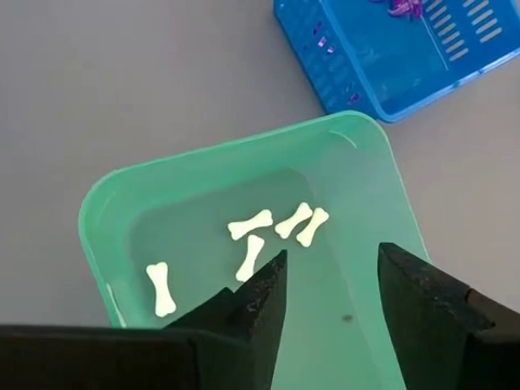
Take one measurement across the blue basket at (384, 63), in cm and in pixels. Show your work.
Real size ≈ 13.3 cm
Opposite edges: (300, 61), (506, 61)
Size in the image = 506 - 300 = 206 px
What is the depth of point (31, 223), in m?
0.159
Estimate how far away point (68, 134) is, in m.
0.170
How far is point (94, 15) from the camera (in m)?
0.182
